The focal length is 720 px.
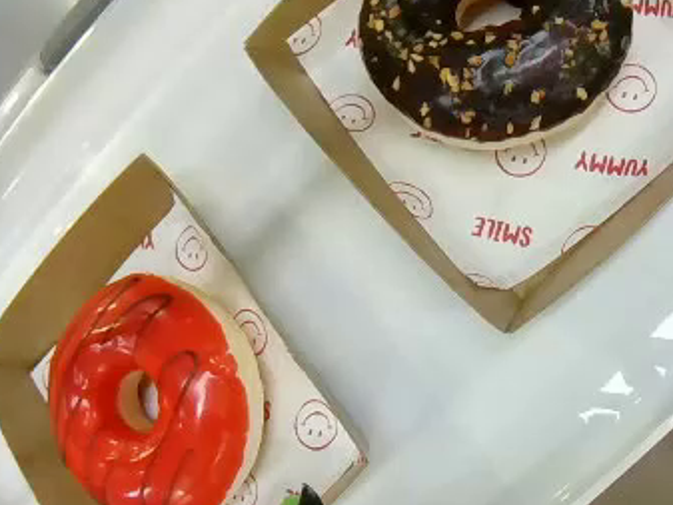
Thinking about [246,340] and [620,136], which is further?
[246,340]

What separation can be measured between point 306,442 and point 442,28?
152 mm

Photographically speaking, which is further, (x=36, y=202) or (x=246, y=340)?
(x=36, y=202)

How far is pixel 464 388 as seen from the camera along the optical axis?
239mm

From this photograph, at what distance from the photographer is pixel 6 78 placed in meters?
0.318

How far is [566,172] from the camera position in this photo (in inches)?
9.12

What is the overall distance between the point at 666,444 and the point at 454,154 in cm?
12.4

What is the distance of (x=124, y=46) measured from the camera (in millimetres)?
314

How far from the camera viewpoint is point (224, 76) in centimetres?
28.9

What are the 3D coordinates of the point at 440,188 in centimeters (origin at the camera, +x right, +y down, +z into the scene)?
(3.6, -2.2, 24.8)

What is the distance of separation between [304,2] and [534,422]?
17.1cm

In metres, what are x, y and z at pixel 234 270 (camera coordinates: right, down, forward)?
(-0.039, 0.007, 0.273)

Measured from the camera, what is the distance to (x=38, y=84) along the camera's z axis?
1.052ft

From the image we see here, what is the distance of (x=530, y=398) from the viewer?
23.0 cm

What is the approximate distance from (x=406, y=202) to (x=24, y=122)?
19.6 cm

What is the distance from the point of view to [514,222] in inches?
9.34

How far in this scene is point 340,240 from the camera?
0.261 m

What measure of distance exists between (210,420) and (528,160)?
140 millimetres

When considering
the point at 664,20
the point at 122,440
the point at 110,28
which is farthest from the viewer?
the point at 110,28

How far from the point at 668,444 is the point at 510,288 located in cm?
7.7

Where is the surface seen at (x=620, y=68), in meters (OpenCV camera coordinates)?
(0.095, -0.062, 0.226)

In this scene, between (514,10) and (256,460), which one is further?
(256,460)

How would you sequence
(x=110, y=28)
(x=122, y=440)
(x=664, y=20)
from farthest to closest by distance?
(x=110, y=28) → (x=122, y=440) → (x=664, y=20)
